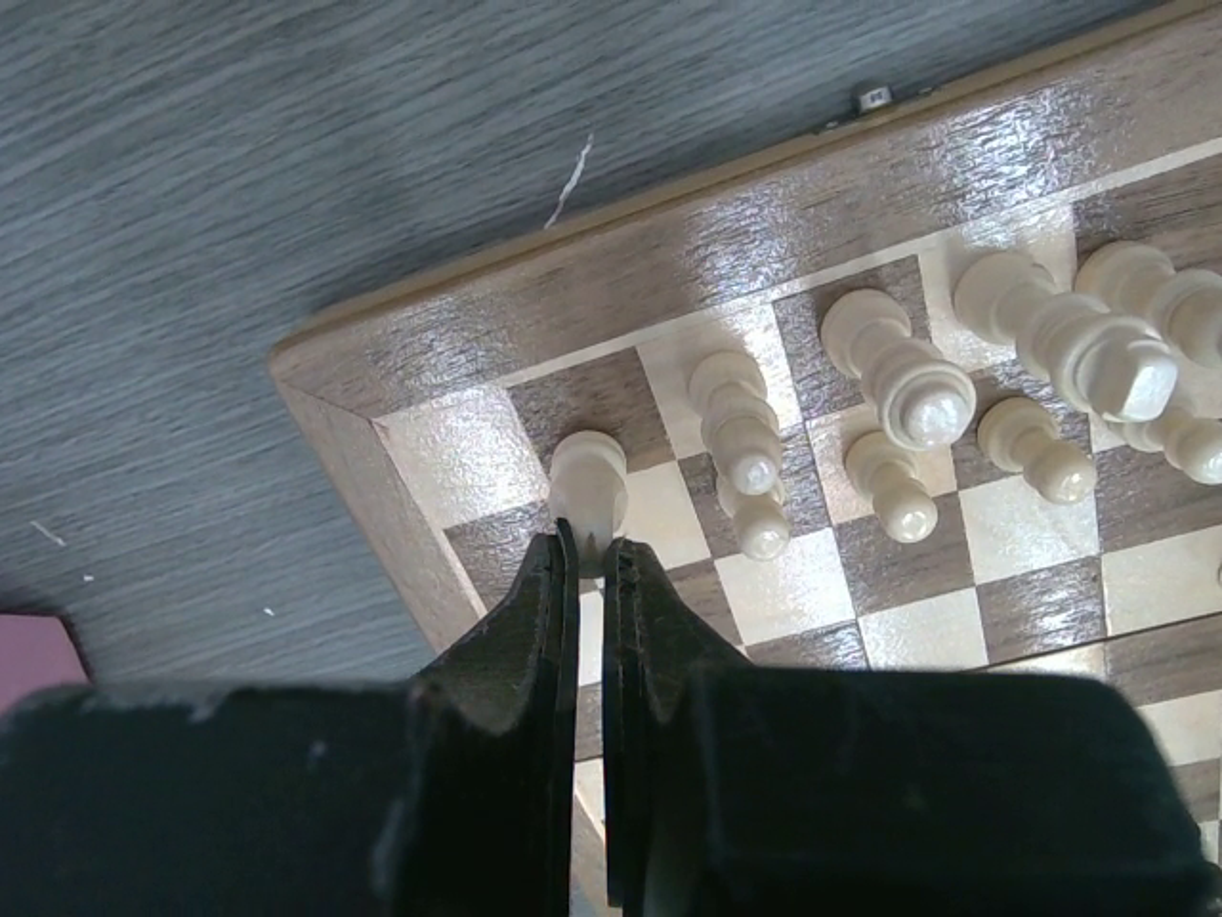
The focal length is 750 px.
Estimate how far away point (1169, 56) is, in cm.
13.4
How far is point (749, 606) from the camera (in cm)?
19.5
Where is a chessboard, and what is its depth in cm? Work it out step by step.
Location: (434, 392)
Endpoints: (304, 431), (1110, 431)
Apparent size = 1110 - 304 = 806 px
Physical size: about 18.5 cm
Depth = focal length * physical size / apparent size = 750 * 18.5 / 806 = 17.2 cm
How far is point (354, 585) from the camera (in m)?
0.227
